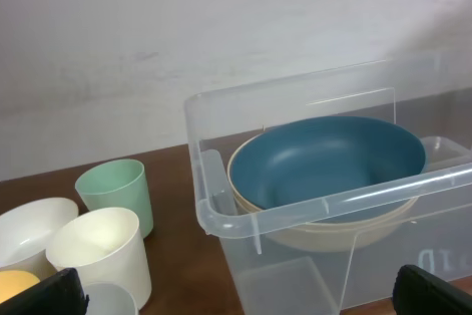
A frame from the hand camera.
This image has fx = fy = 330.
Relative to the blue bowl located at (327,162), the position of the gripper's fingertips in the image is lower.
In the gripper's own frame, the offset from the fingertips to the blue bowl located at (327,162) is 0.11 m right, 0.11 m down and 0.32 m forward.
